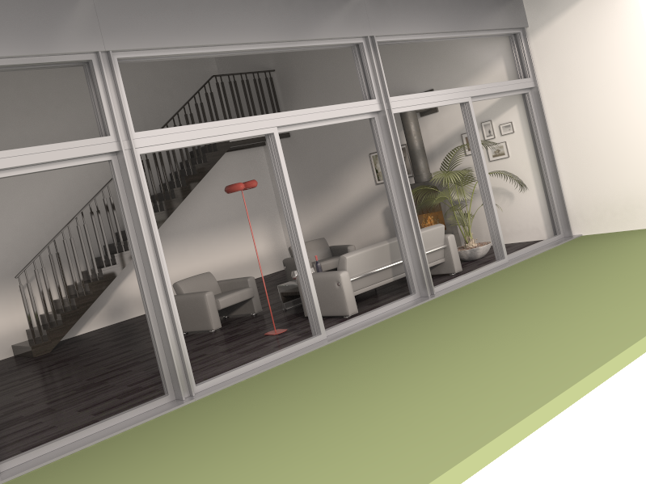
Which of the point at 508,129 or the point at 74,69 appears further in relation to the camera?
the point at 74,69

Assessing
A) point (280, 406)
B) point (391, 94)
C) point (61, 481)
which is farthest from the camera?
point (391, 94)

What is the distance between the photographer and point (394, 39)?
8.38 metres

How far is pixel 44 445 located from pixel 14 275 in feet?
23.2

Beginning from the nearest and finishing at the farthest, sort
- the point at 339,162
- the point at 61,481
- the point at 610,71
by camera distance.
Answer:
the point at 61,481 → the point at 610,71 → the point at 339,162

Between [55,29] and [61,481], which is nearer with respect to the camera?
[61,481]

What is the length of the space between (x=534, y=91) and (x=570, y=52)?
0.73 m

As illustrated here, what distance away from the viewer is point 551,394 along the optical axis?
434 cm

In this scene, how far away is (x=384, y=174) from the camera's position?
8.25m

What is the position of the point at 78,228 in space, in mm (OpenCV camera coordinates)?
(-3980, -225, 11625)

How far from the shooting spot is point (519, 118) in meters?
10.6

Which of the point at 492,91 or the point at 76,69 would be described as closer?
the point at 492,91

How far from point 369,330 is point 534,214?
15.0 feet

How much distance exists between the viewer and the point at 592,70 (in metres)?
9.58

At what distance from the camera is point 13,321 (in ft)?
38.7

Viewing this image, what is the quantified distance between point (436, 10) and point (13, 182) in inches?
298

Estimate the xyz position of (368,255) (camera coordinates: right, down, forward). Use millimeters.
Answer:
(532, 159, 8459)

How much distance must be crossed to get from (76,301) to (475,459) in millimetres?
9057

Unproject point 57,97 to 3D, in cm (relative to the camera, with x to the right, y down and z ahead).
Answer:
(-512, -278, 1359)

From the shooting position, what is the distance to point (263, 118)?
7.05m

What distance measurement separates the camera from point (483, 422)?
416 cm

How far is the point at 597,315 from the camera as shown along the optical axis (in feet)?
19.2

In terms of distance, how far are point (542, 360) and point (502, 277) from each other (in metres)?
3.54
